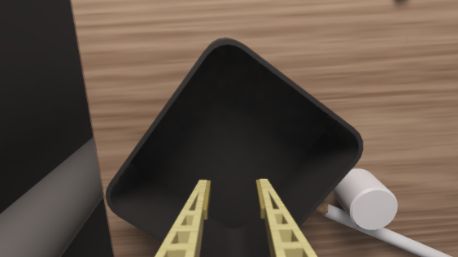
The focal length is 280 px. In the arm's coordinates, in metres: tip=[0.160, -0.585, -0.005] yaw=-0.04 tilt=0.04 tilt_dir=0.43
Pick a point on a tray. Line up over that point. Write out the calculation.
Tray: at (233, 150)
Going straight down, the gripper lands at: (229, 140)
Offset right in the image ~ 0.002 m
Offset up in the image ~ -0.008 m
Image right, in the arm's axes = (cos(yaw), sin(yaw)) = (cos(-0.04), sin(-0.04)) = (0.999, -0.040)
Image up, in the arm's axes = (-sin(yaw), cos(yaw)) = (0.040, 0.999)
Move = offset right * image right + offset up * image up = 0.002 * (0.999, -0.040) + (-0.008) * (0.040, 0.999) = (0.002, -0.008) m
New position = tip + move = (0.160, -0.585) + (0.002, -0.008) = (0.162, -0.593) m
Distance to move = sqrt(0.002**2 + (-0.008)**2) = 0.008 m
Lined up to begin with (within 0.02 m)? 0.008 < 0.02, so yes
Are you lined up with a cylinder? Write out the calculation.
Cylinder: at (366, 200)
Going straight down, the gripper lands at: (229, 140)
Offset right in the image ~ 0.090 m
Offset up in the image ~ -0.035 m
Image right, in the arm's axes = (cos(yaw), sin(yaw)) = (cos(-0.04), sin(-0.04)) = (0.999, -0.040)
Image up, in the arm's axes = (-sin(yaw), cos(yaw)) = (0.040, 0.999)
Move = offset right * image right + offset up * image up = 0.090 * (0.999, -0.040) + (-0.035) * (0.040, 0.999) = (0.089, -0.039) m
New position = tip + move = (0.160, -0.585) + (0.089, -0.039) = (0.249, -0.624) m
Distance to move = sqrt(0.089**2 + (-0.039)**2) = 0.097 m
Lined up (within 0.02 m)? 0.097 >= 0.02, so no
